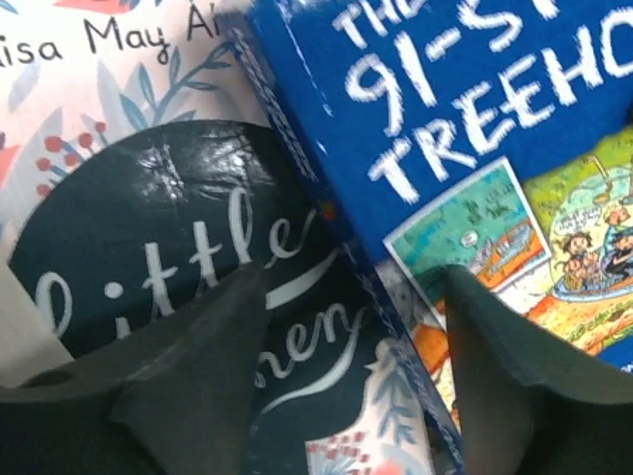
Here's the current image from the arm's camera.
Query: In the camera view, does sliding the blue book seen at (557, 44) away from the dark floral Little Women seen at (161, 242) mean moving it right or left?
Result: Right.
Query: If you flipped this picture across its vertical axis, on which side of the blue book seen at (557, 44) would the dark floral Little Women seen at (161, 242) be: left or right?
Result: Right.
